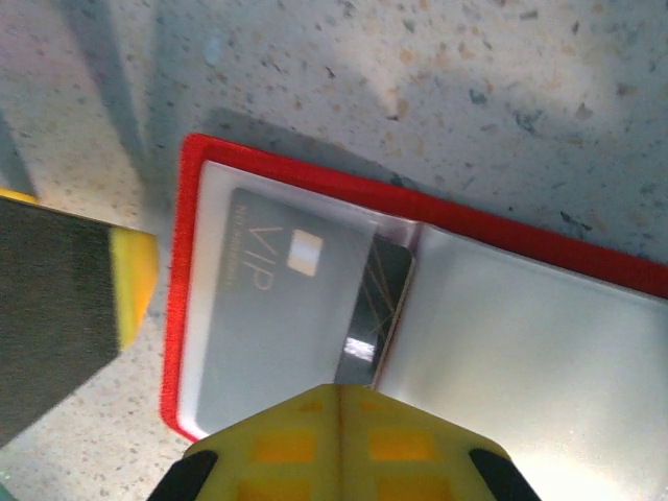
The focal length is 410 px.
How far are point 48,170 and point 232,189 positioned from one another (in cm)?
11.7

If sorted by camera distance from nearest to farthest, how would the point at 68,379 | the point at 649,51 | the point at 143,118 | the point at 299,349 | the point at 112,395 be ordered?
1. the point at 649,51
2. the point at 68,379
3. the point at 299,349
4. the point at 143,118
5. the point at 112,395

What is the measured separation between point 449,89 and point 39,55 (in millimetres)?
174

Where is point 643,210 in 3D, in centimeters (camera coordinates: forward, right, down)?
(7.9, 6.0, -0.9)

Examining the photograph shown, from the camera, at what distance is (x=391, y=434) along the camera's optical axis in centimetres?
7.1

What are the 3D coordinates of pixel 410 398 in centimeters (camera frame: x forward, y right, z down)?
(10.5, 1.9, 3.7)

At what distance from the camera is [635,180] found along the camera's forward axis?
0.079 m

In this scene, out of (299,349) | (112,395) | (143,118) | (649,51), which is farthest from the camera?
(112,395)

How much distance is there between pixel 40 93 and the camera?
0.568 ft

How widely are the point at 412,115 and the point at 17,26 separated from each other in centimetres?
18.2

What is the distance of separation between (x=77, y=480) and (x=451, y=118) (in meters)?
0.262

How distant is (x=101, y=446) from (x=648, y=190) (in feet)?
0.793

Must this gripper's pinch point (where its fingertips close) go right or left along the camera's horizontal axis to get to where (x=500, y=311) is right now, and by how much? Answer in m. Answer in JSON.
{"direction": "right", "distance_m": 0.035}

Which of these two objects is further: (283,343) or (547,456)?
(283,343)

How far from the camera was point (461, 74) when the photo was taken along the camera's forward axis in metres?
0.091

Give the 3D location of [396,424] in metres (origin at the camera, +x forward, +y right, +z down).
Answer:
(0.071, 0.011, 0.030)

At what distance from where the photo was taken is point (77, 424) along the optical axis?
21.0 centimetres

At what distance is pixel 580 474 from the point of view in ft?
0.293

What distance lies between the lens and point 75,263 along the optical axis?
96 mm

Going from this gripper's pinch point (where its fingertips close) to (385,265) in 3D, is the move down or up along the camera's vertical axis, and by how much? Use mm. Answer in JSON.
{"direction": "up", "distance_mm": 32}

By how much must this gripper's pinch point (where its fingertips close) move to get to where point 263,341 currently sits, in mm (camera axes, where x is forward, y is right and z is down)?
(33, -24, -8)

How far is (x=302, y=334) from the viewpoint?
0.119m

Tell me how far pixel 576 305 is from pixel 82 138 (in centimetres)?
18.1

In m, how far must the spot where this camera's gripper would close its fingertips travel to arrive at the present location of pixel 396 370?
0.020

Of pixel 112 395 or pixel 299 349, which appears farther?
pixel 112 395

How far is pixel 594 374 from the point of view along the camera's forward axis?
0.278 ft
